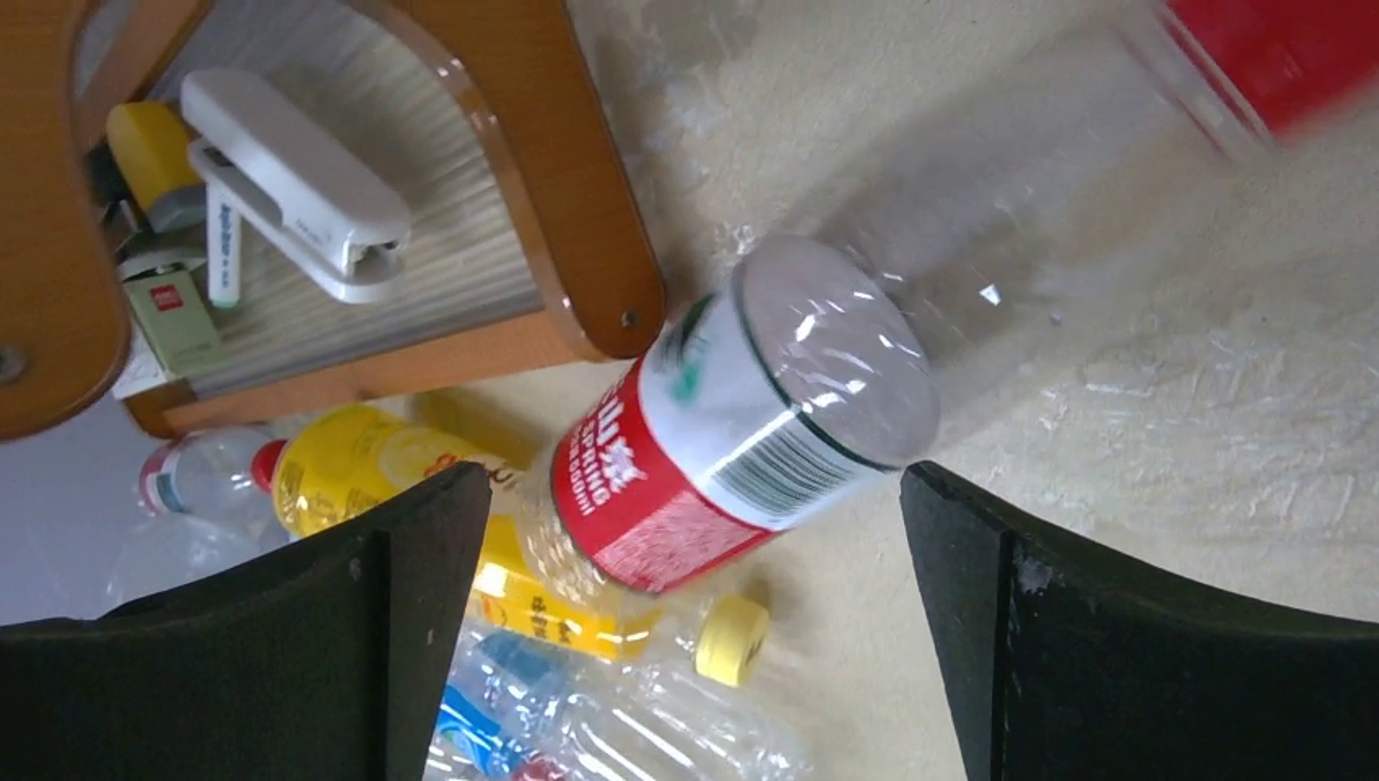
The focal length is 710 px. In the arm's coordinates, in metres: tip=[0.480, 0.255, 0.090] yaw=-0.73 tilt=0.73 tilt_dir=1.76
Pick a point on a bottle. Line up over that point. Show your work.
Bottle: pixel (662, 488)
Going straight down, the gripper lands at: (723, 452)
Error right in the picture ≈ -0.017 m
Error up in the picture ≈ -0.015 m
Picture right, in the arm's axes = (cos(yaw), sin(yaw)) = (cos(-0.73), sin(-0.73)) = (0.745, -0.667)
Picture up, in the arm's axes = (-sin(yaw), cos(yaw)) = (0.667, 0.745)
Move = error right · picture right + error up · picture up = -0.017 · (0.745, -0.667) + (-0.015) · (0.667, 0.745) = (-0.023, 0.000) m
Target = tip + move = (0.480, 0.255) + (-0.023, 0.000) = (0.457, 0.255) m
Distance to move = √((-0.023)² + 0.000²) = 0.023 m
Lined up to begin with (within 0.02 m)? 0.023 ≥ 0.02, so no
